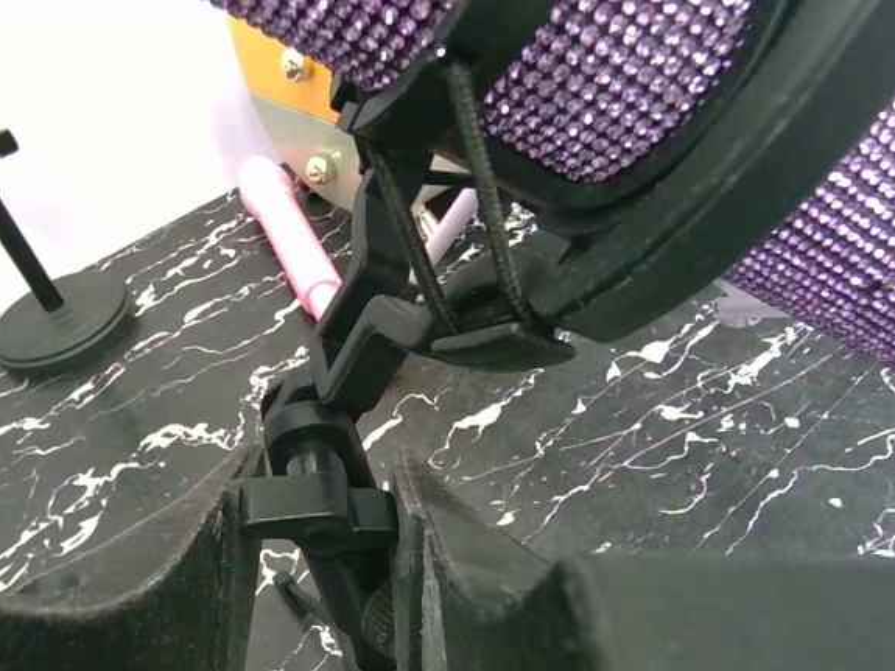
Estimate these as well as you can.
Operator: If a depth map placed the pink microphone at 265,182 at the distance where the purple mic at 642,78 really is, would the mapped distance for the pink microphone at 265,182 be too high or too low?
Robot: too low
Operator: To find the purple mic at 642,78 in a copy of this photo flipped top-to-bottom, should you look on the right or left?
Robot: right
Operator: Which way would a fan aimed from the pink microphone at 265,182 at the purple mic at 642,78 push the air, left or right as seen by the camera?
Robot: right
